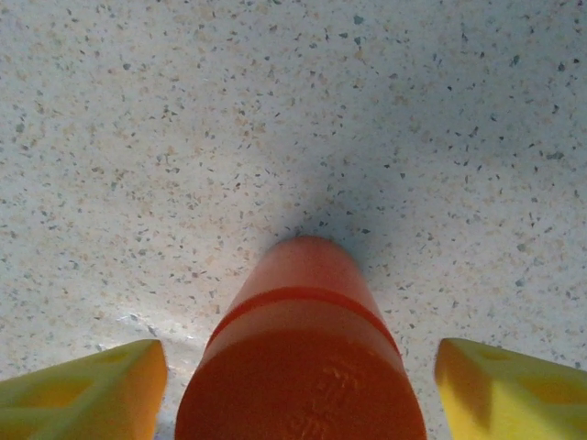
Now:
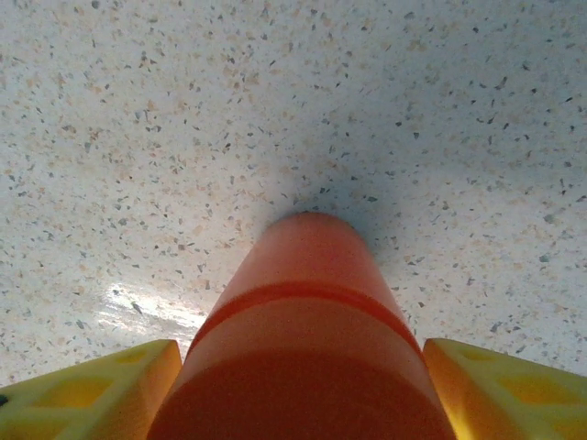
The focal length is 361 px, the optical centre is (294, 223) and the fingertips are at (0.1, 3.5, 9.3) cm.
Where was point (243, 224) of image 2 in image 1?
[251, 254]
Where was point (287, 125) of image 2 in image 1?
[290, 167]
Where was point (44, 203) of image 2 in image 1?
[72, 235]
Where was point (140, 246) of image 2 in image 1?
[157, 274]
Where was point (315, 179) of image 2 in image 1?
[314, 213]
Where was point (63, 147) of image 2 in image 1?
[92, 186]
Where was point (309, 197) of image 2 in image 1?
[310, 229]
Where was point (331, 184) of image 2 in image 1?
[329, 218]
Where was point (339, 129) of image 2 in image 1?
[336, 171]
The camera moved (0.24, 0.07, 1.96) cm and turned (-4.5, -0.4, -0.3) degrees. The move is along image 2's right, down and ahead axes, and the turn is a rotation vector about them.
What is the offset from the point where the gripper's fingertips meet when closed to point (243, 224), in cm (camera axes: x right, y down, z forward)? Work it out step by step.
Match in image 1: (251, 254)
Lens distortion: small
Without the rotation = (251, 254) rotated by (4.5, 0.4, 0.3) degrees = (254, 225)
Parallax in x = 254 - 243 = 11 px
Pixels from centre = 254 - 294 = -40 px
Depth = (focal length * move right - pixels from centre * move ahead) / parallax = (361 * 0.24 - (-40) * 1.96) / 11 = (86.64 - (-78.4)) / 11 = 165.04 / 11 = 15.0 cm
Right of the camera = (x - centre x) * depth / focal length = (243 - 294) * 15.0 / 361 = -2.1 cm
Down from the camera = (y - centre y) * depth / focal length = (224 - 223) * 15.0 / 361 = 0.0 cm
Offset = (right, down, depth) - fingertips = (-2.1, 0.0, 15.0) - (0.1, 3.5, 9.3) = (-2.2, -3.5, 5.7) cm
Between the fingers? no
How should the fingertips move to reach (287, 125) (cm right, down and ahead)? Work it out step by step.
Match in image 1: (290, 167)
Lens distortion: small
Without the rotation = (290, 167) rotated by (4.5, 0.4, 0.3) degrees = (293, 138)
Parallax in y = 138 - 125 = 13 px
Pixels from centre = 138 - 223 = -85 px
Depth = (focal length * move down - pixels from centre * move ahead) / parallax = (361 * 0.07 - (-85) * 1.96) / 13 = (25.27 - (-166.6)) / 13 = 191.87 / 13 = 14.8 cm
Right of the camera = (x - centre x) * depth / focal length = (287 - 294) * 14.8 / 361 = -0.3 cm
Down from the camera = (y - centre y) * depth / focal length = (125 - 223) * 14.8 / 361 = -4.0 cm
Offset = (right, down, depth) - fingertips = (-0.3, -4.0, 14.8) - (0.1, 3.5, 9.3) = (-0.4, -7.5, 5.5) cm
Between the fingers? no
